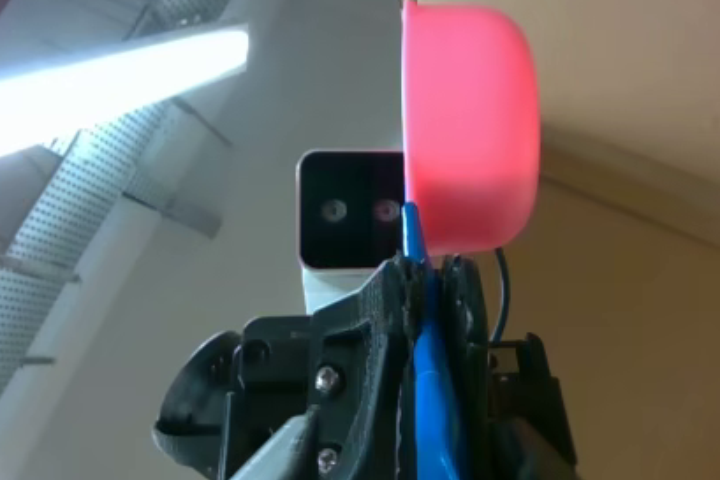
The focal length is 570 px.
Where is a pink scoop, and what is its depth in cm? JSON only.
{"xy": [470, 90], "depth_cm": 14.2}
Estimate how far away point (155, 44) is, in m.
1.773
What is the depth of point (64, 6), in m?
1.862
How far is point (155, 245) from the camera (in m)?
2.353
